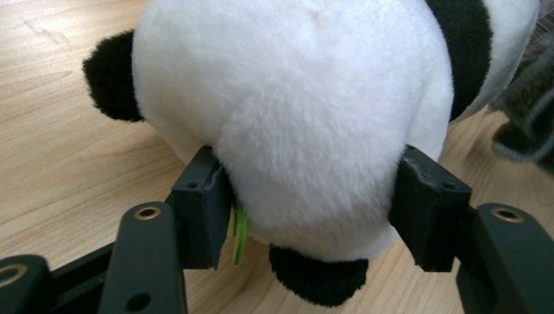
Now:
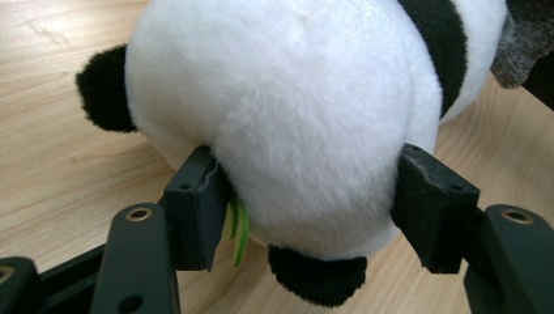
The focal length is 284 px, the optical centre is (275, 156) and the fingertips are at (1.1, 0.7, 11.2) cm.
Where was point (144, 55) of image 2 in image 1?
[150, 47]
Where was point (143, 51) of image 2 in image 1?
[149, 42]
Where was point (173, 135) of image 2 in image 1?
[179, 129]
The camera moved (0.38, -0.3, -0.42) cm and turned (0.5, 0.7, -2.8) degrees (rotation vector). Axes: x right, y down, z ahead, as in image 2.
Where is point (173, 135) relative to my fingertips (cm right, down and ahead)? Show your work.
In image 1: (179, 129)
Lens distortion: small
With the camera's turn undone = (179, 129) rotated by (-0.5, -0.7, 2.8) degrees = (177, 127)
Disparity in y = 127 - 135 = -8 px, too small to triangulate
Depth: about 10.0 cm
Right of the camera = (x - centre x) * depth / focal length = (173 - 275) * 10.0 / 284 = -3.6 cm
Down from the camera = (y - centre y) * depth / focal length = (135 - 156) * 10.0 / 284 = -0.7 cm
From the fingertips = (right, down, depth) - fingertips = (-3.6, -0.7, 10.0) - (1.1, 0.7, 11.2) = (-4.7, -1.4, -1.2) cm
Between the fingers? maybe
